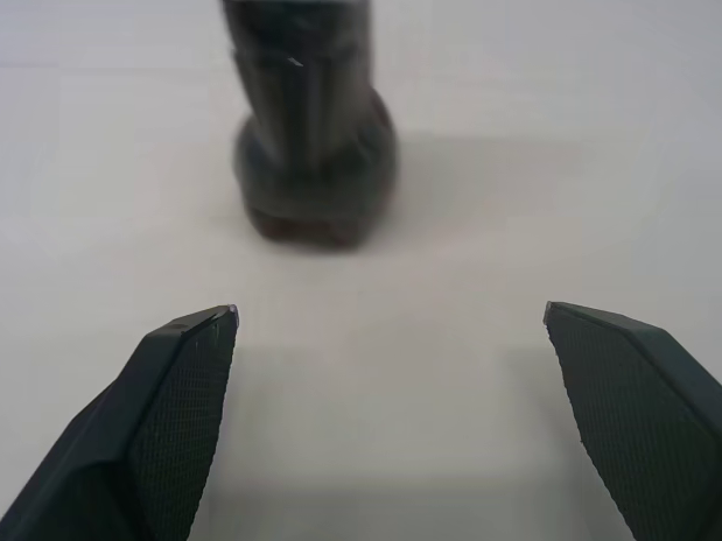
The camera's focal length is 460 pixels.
Q: What distance is pixel column 160, row 370 from the camera at?
A: 6.6 cm
Q: What distance is pixel column 604, row 383 from the camera at?
A: 8.0 cm
Q: What distance is pixel column 342, row 358 from the camera at?
A: 11.7 cm
Q: What distance is pixel column 264, row 261 from the camera at?
A: 13.7 cm
Q: What distance is pixel column 168, row 328 from the camera at?
A: 8.0 cm
Q: What distance is pixel column 625, row 435 from the camera at?
A: 7.3 cm
